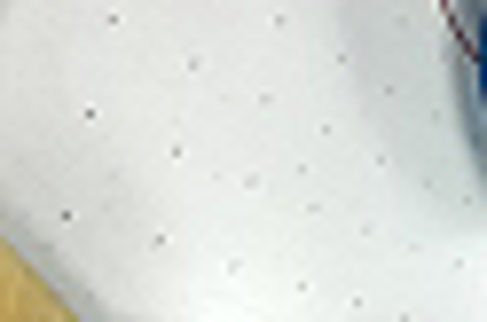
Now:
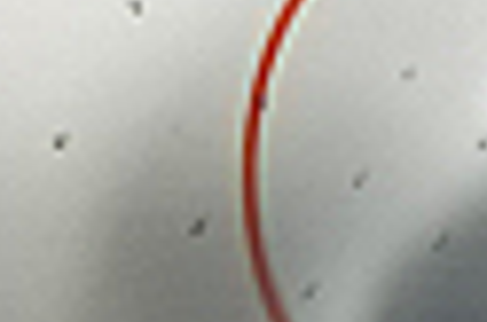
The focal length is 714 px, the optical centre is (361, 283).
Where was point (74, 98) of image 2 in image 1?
out of view
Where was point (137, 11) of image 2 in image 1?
out of view
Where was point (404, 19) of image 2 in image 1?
out of view
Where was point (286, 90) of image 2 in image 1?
out of view
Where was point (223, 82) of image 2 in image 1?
out of view
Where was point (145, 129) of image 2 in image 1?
out of view
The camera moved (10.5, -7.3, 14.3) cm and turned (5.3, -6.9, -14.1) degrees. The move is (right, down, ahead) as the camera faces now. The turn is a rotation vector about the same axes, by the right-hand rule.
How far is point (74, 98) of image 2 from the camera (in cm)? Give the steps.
In image 1: out of view, so can't triangulate
Depth ≈ 11.0 cm
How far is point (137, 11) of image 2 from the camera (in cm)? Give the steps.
In image 1: out of view, so can't triangulate
Depth ≈ 11.5 cm
